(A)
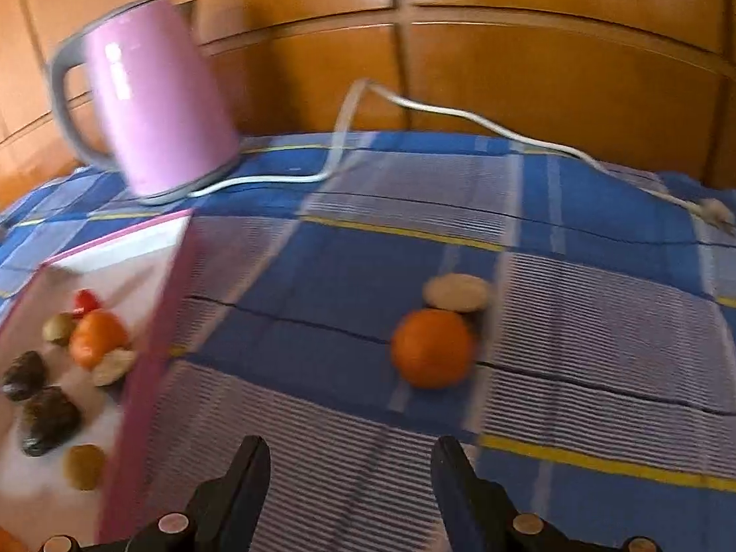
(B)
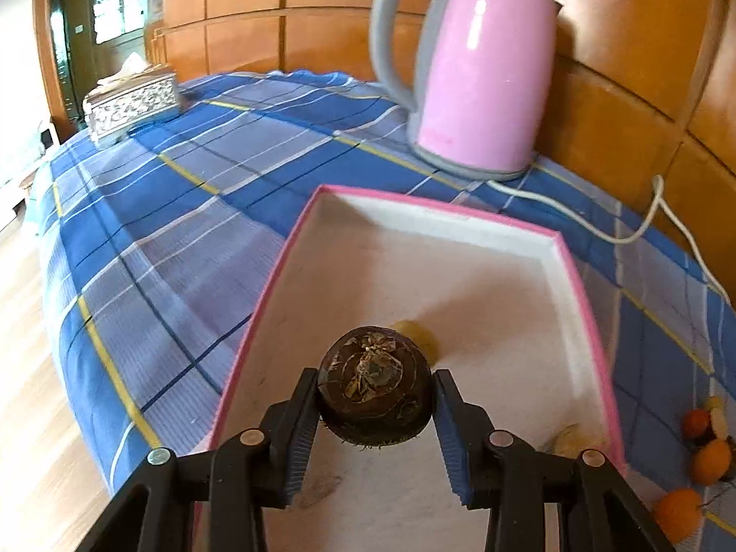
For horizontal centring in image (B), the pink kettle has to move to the left.
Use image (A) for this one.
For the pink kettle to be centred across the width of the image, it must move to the right.
